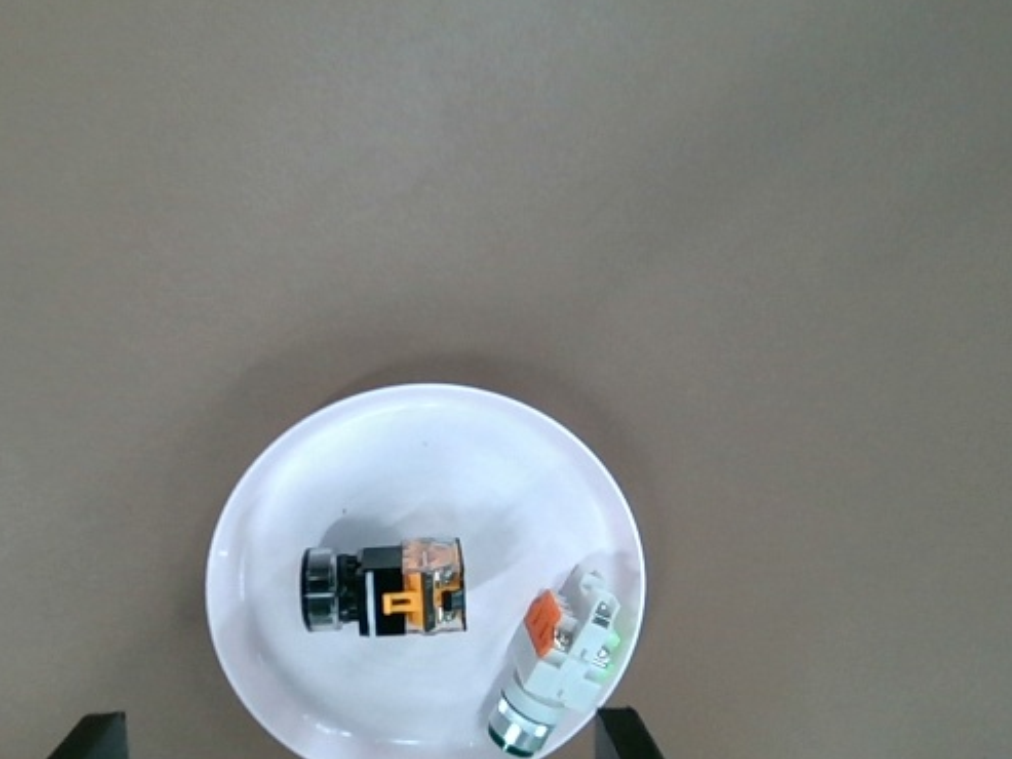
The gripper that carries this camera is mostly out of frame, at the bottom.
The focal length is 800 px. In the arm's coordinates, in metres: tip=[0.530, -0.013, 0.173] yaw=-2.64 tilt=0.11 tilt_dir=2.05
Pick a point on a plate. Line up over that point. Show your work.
Plate: at (388, 464)
Spot straight below the gripper: (384, 483)
Error right in the image ≈ 0.001 m
Error up in the image ≈ 0.008 m
Image right, in the arm's axes = (cos(yaw), sin(yaw)) = (cos(-2.64), sin(-2.64)) = (-0.877, -0.481)
Image up, in the arm's axes = (-sin(yaw), cos(yaw)) = (0.481, -0.877)
Move = error right × image right + error up × image up = 0.001 × (-0.877, -0.481) + 0.008 × (0.481, -0.877) = (0.003, -0.007) m
Target = tip + move = (0.530, -0.013) + (0.003, -0.007) = (0.533, -0.020) m
Distance to move = √(0.003² + (-0.007)²) = 0.008 m
Lined up before moving (within 0.02 m)? 0.008 < 0.02, so yes
